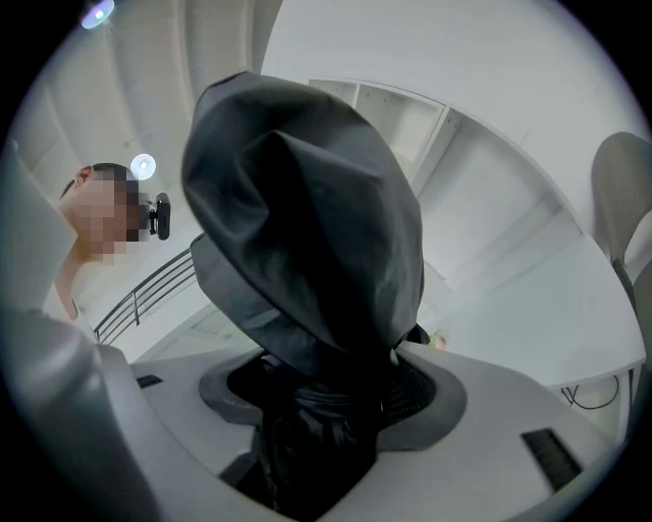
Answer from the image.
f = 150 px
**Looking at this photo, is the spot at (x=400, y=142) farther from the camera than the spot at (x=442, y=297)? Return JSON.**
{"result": false}

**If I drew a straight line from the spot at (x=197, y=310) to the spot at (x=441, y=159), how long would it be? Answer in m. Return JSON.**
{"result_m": 2.752}

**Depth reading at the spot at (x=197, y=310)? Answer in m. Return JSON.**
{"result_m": 1.634}

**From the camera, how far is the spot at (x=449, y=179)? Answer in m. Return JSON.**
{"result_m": 0.529}

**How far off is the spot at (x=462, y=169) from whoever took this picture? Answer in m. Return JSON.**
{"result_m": 0.464}

